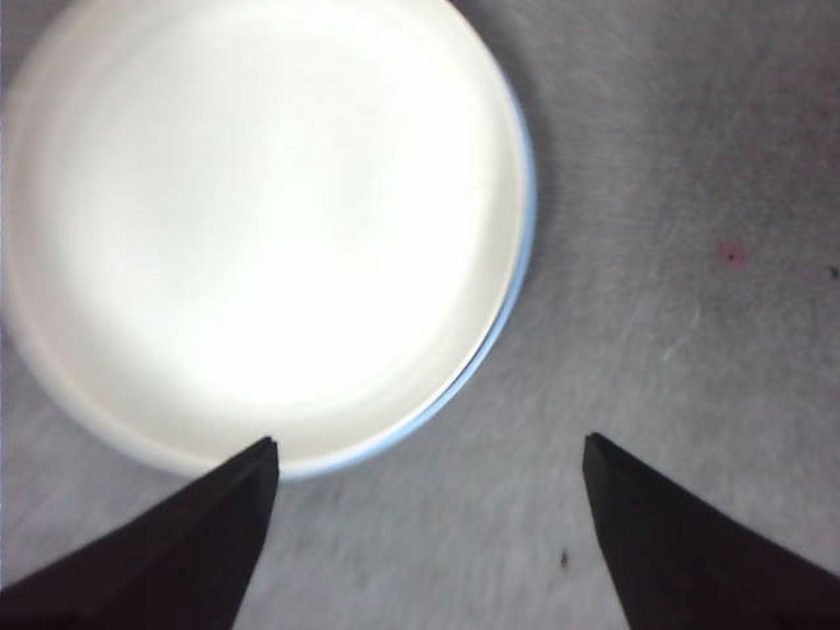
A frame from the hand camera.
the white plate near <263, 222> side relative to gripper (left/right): Left.
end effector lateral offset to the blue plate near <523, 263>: 34 millimeters right.
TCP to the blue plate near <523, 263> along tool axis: 110 millimeters.
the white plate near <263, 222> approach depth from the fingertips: 146 millimeters.
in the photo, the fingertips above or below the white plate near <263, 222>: Below.
